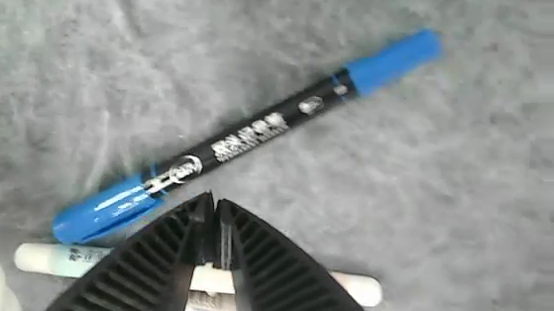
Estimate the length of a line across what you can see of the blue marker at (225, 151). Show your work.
Physical size ≈ 14.5 cm
Endpoints: (56, 239), (440, 41)
Size in pixels = √((440 - 56)² + (239 - 41)²) = 432 px
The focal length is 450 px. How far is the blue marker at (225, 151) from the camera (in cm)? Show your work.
Distance = focal length · physical size / size in pixels = 450 · 14.5 / 432 = 15.1 cm
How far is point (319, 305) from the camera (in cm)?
9.0
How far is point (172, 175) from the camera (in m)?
0.151
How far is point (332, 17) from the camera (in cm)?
13.4
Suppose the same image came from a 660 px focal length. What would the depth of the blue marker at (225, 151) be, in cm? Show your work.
Distance = focal length · physical size / size in pixels = 660 · 14.5 / 432 = 22.2 cm
